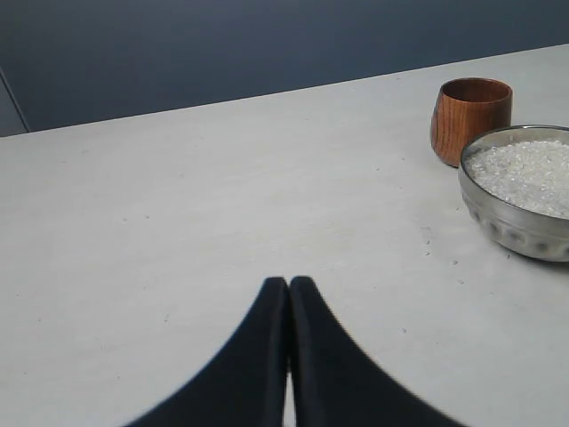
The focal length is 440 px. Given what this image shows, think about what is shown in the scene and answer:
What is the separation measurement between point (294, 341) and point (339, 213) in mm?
338

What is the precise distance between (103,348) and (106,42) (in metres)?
0.609

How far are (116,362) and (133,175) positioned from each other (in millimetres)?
261

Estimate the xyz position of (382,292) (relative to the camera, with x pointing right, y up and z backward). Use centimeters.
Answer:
(7.7, -7.6, -34.0)

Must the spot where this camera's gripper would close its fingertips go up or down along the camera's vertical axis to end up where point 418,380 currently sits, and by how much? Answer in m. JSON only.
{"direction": "down", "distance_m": 0.086}

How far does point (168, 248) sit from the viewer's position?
40.6 cm

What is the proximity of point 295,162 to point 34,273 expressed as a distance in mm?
287

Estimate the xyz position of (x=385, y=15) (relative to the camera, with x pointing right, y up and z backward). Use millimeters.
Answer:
(202, 351, -869)

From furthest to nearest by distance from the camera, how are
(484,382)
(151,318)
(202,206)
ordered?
(202,206) > (151,318) > (484,382)

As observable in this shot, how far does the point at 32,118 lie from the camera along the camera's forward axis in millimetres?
810

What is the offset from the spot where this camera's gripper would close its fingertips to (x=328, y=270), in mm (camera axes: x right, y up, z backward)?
(36, -32, -244)

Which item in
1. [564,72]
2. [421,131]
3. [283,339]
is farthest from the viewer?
[564,72]

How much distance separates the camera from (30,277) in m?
0.393

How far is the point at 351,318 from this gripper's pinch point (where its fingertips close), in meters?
0.217

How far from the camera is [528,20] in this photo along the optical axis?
969 millimetres

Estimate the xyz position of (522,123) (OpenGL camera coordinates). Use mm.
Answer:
(293, 86, -542)

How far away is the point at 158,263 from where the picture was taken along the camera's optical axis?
39.0 centimetres

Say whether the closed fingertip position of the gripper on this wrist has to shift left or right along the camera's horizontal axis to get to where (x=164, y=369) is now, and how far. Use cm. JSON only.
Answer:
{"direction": "left", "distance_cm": 8.3}

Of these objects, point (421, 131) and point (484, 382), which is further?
point (421, 131)

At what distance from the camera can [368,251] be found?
0.380m

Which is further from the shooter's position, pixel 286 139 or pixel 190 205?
pixel 286 139

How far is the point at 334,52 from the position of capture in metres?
0.877

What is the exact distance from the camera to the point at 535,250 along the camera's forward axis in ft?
1.049

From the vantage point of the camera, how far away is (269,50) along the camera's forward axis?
33.11 inches

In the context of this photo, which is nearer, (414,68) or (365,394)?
(365,394)

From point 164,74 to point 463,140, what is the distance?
578 mm

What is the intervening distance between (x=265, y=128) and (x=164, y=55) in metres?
0.326
